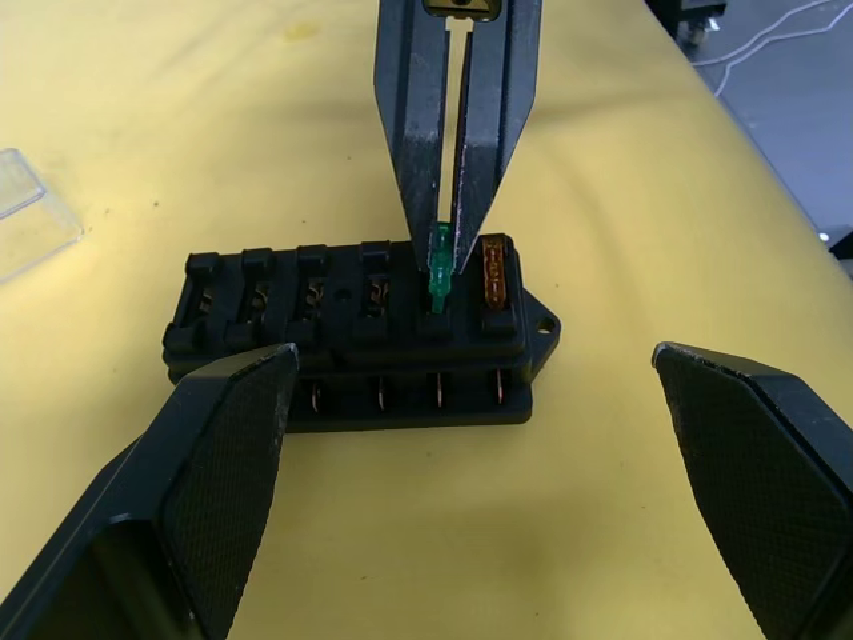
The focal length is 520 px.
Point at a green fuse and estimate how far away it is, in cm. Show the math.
Pixel: (439, 279)
Edge pixels: (438, 312), (443, 223)
Apparent size = sqrt((443 - 438)**2 + (312 - 223)**2) = 89 px
True size ~ 2.2 cm
Depth = focal length * true size / apparent size = 520 * 2.2 / 89 = 12.9 cm
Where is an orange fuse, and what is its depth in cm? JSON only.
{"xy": [493, 274], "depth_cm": 13.2}
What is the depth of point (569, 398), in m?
0.14
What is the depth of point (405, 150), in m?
0.12
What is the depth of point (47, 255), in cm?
19.0
